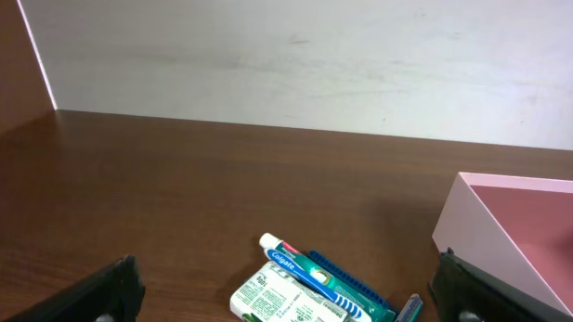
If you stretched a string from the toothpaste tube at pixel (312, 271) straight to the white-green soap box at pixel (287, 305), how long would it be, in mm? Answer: about 51 millimeters
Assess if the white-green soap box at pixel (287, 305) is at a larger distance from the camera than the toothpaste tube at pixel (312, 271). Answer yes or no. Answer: no
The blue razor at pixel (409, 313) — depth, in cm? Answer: about 25.8 centimeters
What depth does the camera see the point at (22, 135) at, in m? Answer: about 0.542 meters
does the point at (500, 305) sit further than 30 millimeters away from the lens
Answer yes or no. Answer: yes
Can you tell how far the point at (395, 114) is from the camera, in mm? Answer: about 596 millimeters
